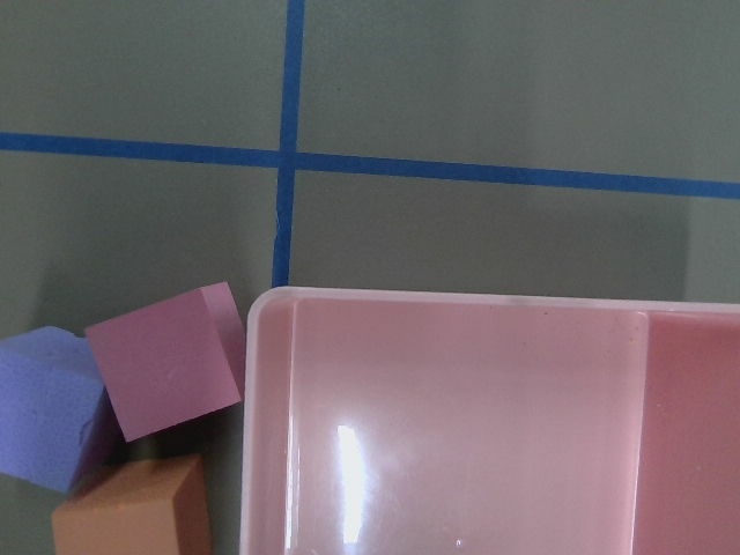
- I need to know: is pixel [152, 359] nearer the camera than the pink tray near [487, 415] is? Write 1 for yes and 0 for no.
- 1
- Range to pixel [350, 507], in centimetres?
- 33.4 cm
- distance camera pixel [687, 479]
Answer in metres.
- 0.306 m
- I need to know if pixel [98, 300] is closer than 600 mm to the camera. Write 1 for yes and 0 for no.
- 1
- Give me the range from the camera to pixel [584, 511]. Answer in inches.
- 13.5 in
